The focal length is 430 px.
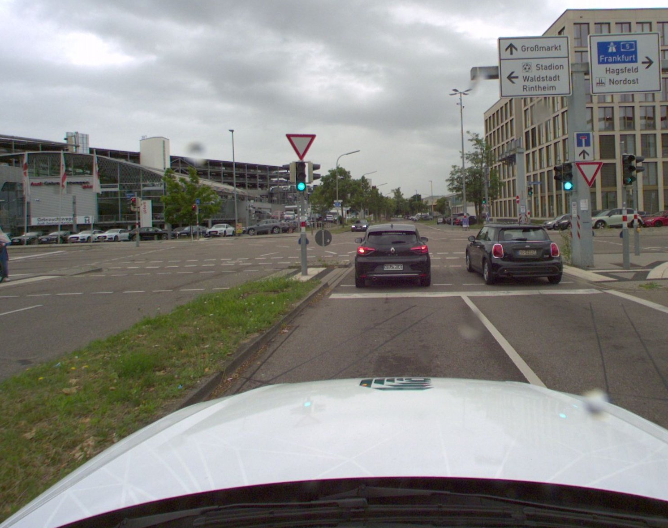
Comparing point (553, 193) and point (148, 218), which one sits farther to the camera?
point (553, 193)

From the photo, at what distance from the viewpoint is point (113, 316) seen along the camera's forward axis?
309 inches

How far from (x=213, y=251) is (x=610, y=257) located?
61.5 feet

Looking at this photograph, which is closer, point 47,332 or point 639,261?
point 47,332

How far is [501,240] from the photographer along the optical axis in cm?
926

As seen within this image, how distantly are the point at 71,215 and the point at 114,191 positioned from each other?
651 cm

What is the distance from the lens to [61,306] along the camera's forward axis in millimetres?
9315

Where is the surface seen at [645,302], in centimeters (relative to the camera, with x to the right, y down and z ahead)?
(526, 66, 684)

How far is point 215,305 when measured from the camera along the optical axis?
734 cm

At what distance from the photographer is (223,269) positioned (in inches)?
613

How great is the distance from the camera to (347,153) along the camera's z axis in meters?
50.6

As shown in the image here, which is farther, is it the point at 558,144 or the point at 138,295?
the point at 558,144

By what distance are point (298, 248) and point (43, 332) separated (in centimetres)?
1696

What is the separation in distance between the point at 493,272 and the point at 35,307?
923cm

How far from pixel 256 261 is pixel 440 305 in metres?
11.5

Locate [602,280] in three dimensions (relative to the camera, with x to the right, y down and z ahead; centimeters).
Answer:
(623, 39, 945)

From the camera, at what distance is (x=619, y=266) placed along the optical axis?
11.8 meters

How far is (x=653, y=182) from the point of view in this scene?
49187 mm

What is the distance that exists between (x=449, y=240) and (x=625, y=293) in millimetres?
17972

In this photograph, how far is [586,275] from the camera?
1033 centimetres

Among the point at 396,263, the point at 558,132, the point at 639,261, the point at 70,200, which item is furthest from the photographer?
the point at 70,200

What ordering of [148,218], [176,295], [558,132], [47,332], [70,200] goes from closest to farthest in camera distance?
[47,332]
[176,295]
[148,218]
[558,132]
[70,200]

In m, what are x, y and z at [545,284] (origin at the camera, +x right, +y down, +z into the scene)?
(4.69, 0.46, 9.24)
